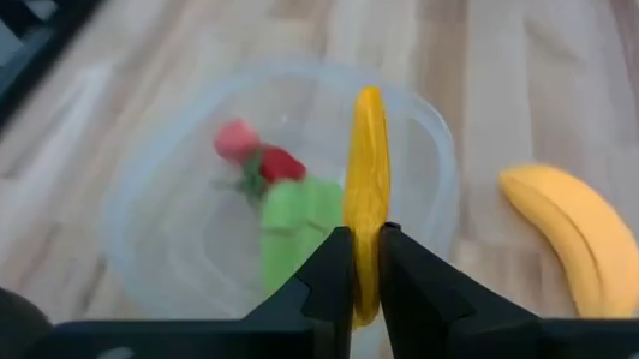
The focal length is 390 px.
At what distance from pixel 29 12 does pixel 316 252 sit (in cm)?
45.9

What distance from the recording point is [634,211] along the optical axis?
0.721 feet

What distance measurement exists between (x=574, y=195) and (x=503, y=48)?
15.2 centimetres

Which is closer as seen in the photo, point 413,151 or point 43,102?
point 413,151

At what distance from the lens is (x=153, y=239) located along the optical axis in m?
0.25

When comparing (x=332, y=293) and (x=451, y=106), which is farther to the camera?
(x=451, y=106)

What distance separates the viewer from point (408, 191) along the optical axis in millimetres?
245

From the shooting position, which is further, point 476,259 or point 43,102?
point 43,102

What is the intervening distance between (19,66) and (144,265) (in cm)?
23.7

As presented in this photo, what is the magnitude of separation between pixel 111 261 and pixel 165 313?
5.5cm

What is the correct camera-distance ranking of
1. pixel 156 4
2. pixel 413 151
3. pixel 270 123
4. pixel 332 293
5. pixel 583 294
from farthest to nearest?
pixel 156 4
pixel 270 123
pixel 413 151
pixel 583 294
pixel 332 293

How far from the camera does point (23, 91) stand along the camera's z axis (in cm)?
33.6

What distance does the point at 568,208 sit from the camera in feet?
0.64

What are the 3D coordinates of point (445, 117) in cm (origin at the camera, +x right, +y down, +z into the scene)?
(8.9, -4.4, 27.4)

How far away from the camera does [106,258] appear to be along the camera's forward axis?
0.816 feet

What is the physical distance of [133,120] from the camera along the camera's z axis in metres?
0.31

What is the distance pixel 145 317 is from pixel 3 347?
9.6 cm

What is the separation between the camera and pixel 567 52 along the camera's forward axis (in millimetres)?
291

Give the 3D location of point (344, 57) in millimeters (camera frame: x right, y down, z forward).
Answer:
(20, -101, 318)

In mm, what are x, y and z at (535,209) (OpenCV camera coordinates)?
(118, 16, 210)

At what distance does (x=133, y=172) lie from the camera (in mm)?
282

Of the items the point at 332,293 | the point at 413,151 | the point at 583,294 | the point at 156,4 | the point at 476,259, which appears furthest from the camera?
the point at 156,4

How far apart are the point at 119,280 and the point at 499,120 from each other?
10.57 inches
